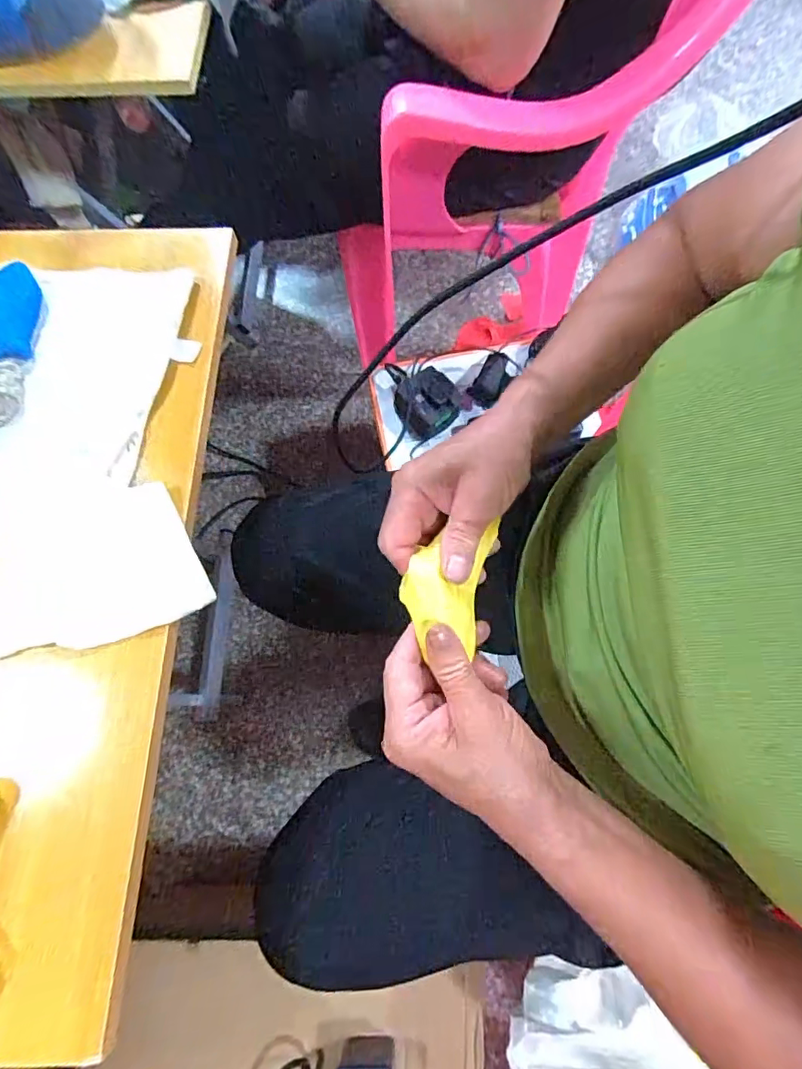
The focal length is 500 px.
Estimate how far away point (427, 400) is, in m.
0.690
